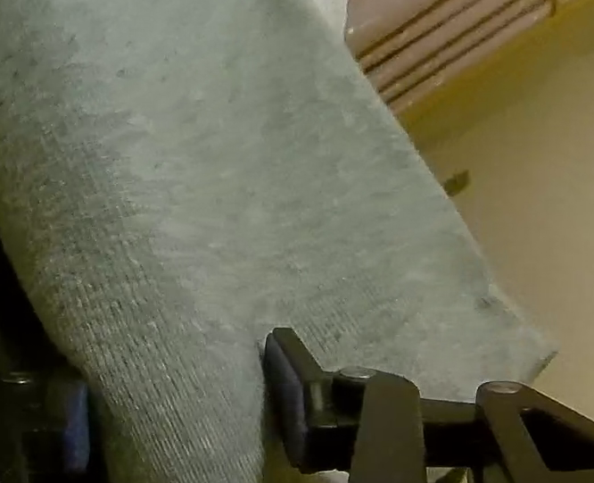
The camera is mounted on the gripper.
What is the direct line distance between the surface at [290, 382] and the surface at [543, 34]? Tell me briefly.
Around 7.0 ft.

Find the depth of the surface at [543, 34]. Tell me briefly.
6.4 ft, roughly.

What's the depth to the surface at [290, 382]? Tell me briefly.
Estimated at 0.4 ft.

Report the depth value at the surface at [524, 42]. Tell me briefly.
Looks like 6.5 ft.

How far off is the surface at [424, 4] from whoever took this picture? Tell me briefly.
Maybe 6.3 ft.

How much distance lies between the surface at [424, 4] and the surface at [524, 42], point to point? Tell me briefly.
Roughly 1.2 ft in a straight line.

